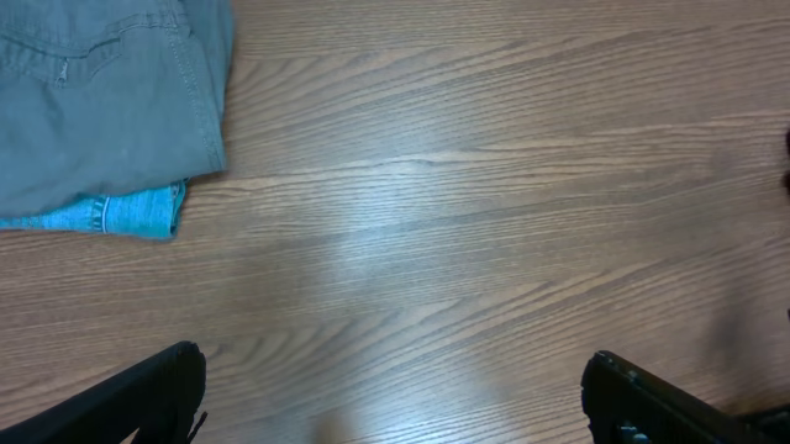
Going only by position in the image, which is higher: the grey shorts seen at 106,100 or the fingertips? the grey shorts seen at 106,100
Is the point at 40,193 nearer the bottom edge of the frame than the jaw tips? no
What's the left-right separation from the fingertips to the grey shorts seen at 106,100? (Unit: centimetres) left by 22.9 cm
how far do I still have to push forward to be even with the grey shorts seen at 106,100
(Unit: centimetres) 25.3 cm
